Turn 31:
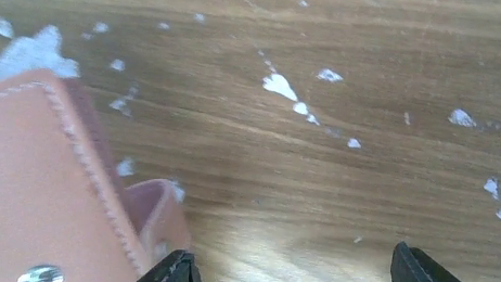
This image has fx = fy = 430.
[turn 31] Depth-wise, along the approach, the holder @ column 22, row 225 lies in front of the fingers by 1.5 cm.
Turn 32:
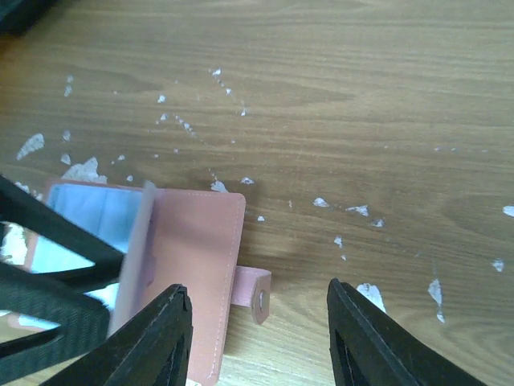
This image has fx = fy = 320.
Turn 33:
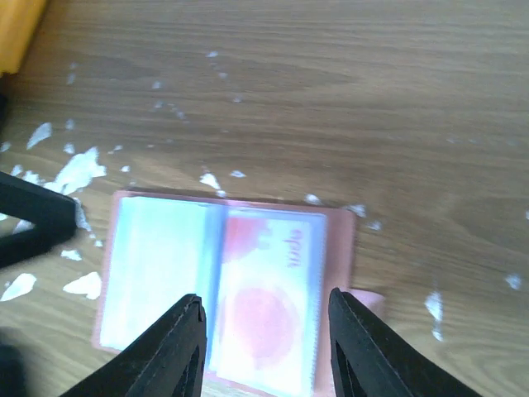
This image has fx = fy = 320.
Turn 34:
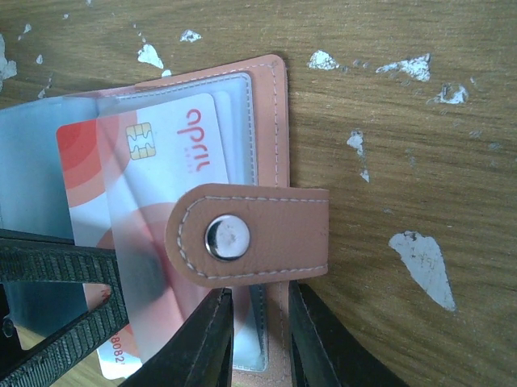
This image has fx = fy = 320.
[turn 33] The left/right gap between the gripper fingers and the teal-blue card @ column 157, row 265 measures 6.6 cm left.
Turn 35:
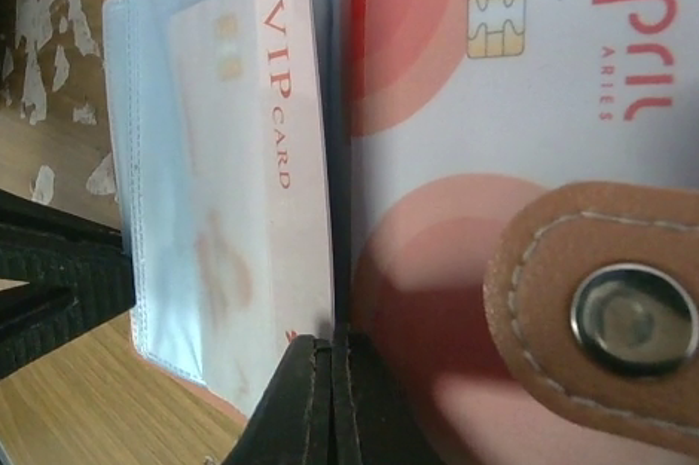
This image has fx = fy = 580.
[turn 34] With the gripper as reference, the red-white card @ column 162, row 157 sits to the left.
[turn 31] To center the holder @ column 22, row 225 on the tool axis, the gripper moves 7.1 cm left and 0.2 cm up.
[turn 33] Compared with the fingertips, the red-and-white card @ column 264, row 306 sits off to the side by 0.1 cm left.
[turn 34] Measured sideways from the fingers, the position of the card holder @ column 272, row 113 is 0.3 cm right.
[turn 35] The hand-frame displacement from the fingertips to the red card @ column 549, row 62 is 2.7 cm right, 5.2 cm up and 0.1 cm back.
